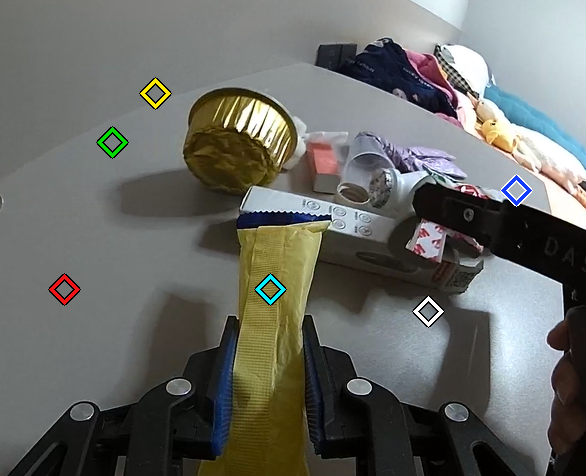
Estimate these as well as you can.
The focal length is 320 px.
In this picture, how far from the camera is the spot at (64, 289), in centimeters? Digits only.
15.3

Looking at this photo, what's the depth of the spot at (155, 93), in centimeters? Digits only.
33.4

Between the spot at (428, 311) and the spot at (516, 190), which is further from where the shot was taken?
spot at (516, 190)

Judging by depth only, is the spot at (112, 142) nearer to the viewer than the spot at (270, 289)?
No

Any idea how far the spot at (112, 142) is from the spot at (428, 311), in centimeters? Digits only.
31.2

